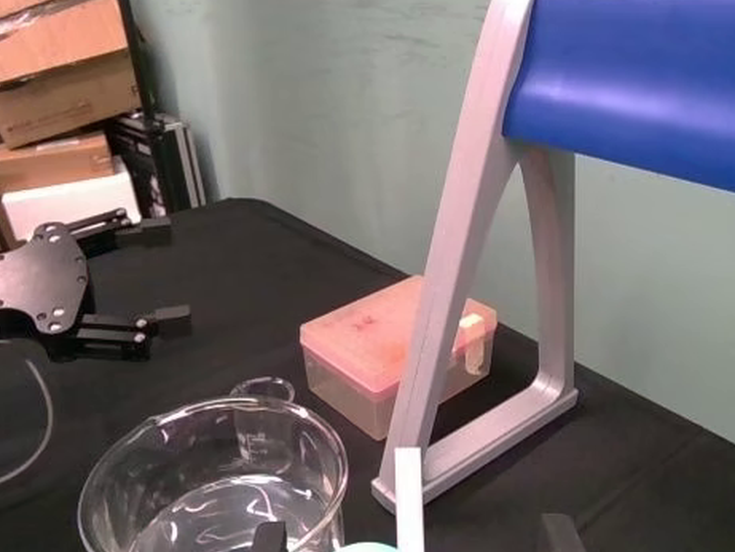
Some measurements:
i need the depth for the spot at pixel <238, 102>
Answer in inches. 56.1 inches.
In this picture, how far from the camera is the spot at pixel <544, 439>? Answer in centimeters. 40.0 centimeters.
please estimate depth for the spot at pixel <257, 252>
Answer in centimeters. 67.4 centimeters.
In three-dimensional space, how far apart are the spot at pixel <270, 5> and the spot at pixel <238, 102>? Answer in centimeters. 28.6 centimeters.
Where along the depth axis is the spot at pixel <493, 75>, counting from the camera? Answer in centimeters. 27.5 centimeters.
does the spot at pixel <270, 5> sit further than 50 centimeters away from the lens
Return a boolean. True
